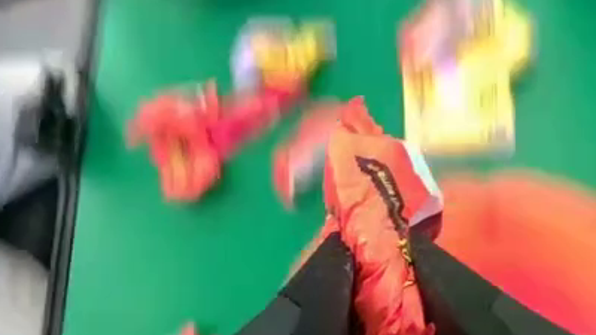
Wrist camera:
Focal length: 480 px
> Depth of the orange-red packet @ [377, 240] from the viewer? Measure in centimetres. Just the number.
8.9
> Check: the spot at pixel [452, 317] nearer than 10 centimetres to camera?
yes
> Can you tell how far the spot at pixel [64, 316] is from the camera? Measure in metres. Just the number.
0.420
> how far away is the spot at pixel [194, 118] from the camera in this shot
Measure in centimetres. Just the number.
41.0
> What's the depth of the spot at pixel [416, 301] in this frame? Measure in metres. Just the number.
0.080
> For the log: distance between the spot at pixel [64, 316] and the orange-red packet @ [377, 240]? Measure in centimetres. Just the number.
40.8
